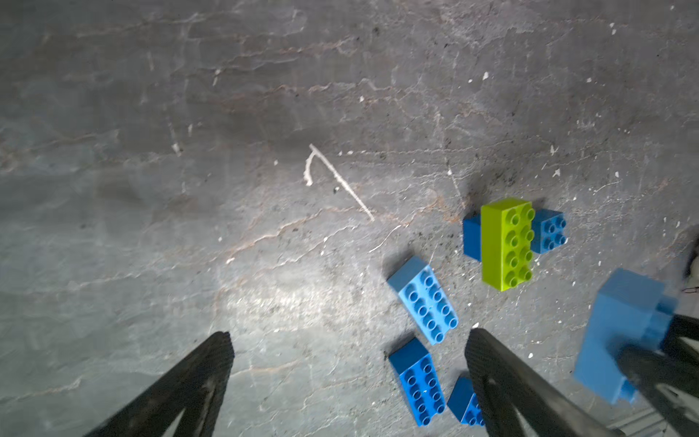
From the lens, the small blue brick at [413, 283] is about 18.5cm away.
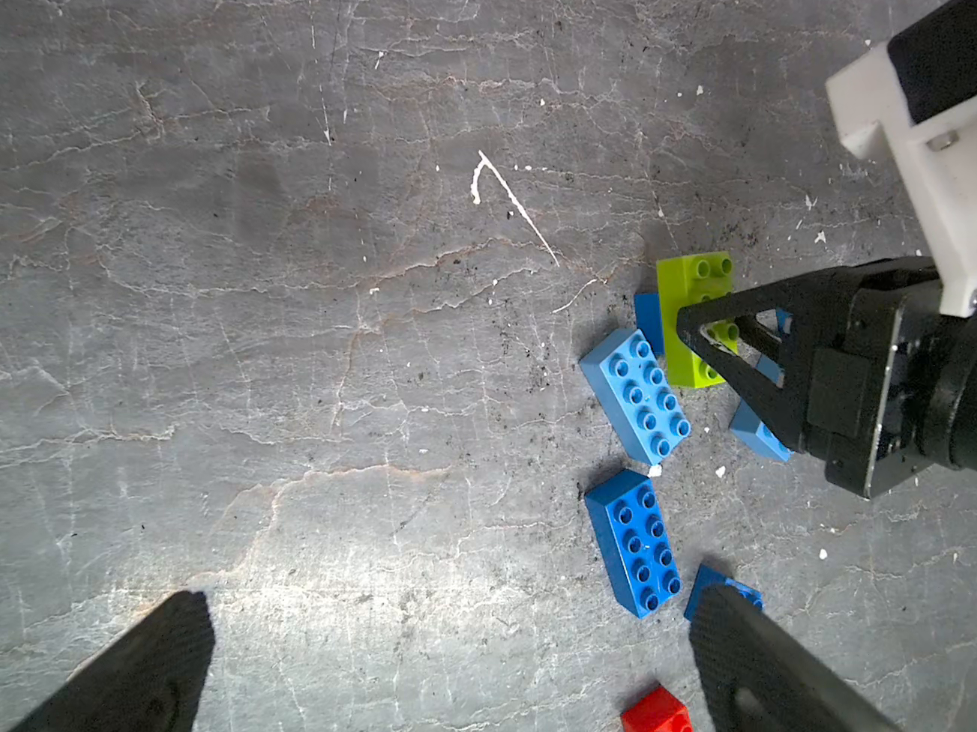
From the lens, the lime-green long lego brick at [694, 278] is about 25.7cm away.
